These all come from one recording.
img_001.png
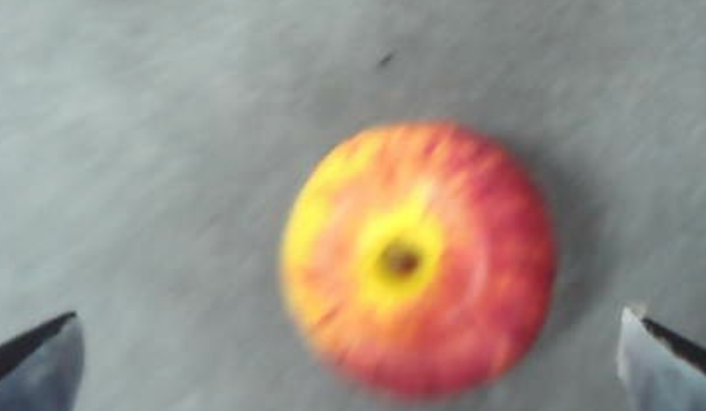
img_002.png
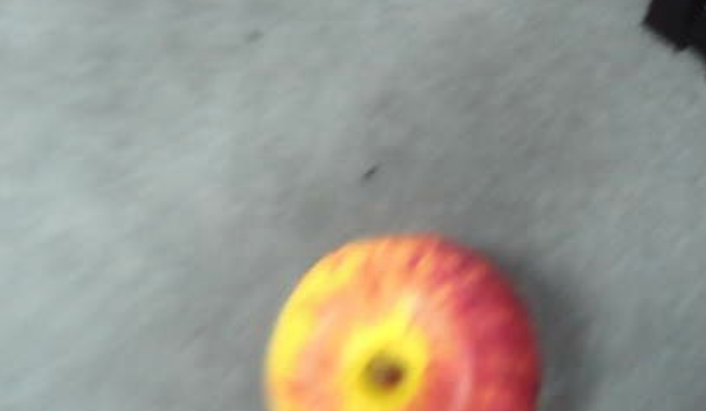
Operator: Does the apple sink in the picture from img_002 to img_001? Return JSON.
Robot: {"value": "no"}
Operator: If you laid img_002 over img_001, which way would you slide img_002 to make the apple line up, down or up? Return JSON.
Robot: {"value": "up"}
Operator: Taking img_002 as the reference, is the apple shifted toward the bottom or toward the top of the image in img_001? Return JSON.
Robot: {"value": "toward the top"}
